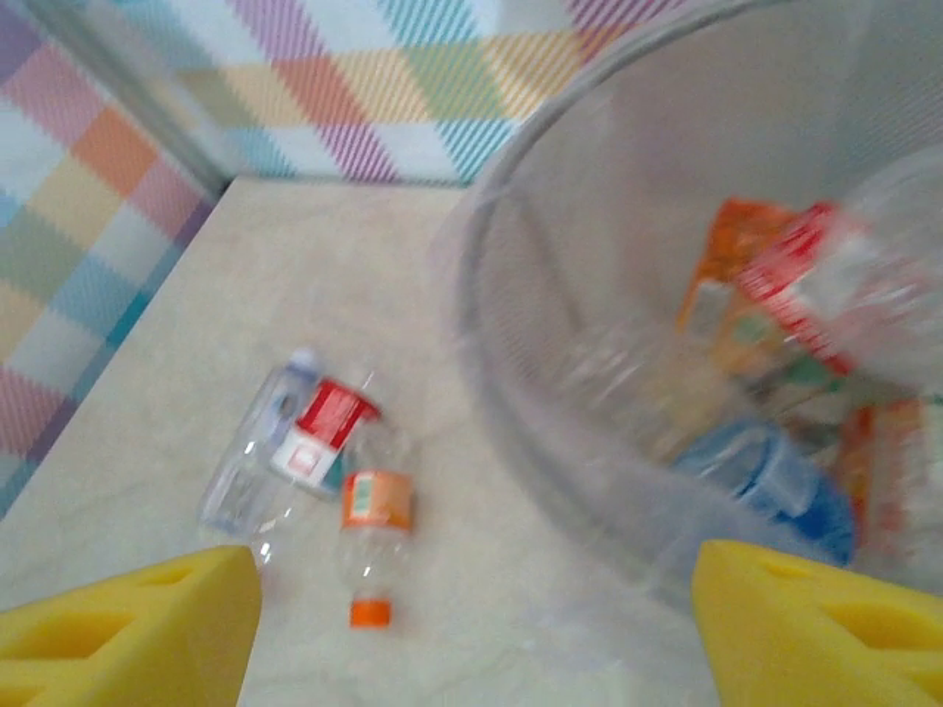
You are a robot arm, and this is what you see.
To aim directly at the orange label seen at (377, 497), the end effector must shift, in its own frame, down.
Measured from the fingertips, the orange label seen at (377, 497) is 0.37 m away.
